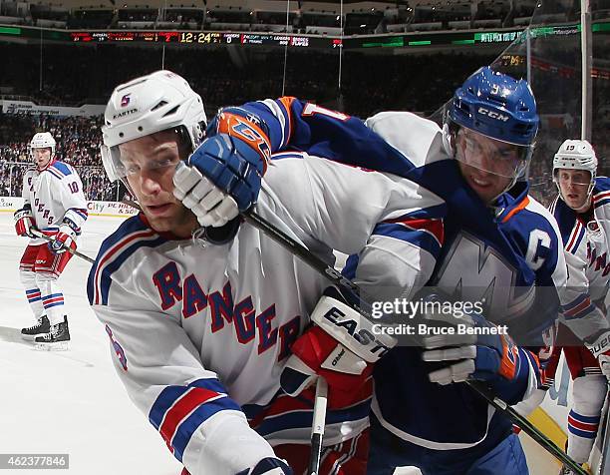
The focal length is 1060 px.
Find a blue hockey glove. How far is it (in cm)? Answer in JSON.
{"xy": [468, 349], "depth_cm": 286.6}
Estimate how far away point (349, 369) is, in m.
2.80
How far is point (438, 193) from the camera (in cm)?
284.3
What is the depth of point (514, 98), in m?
2.90
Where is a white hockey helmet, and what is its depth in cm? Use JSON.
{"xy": [150, 115], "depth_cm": 264.6}
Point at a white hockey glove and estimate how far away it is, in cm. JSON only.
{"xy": [335, 352], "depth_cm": 276.9}
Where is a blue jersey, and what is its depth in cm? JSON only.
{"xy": [460, 268], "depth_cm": 294.6}
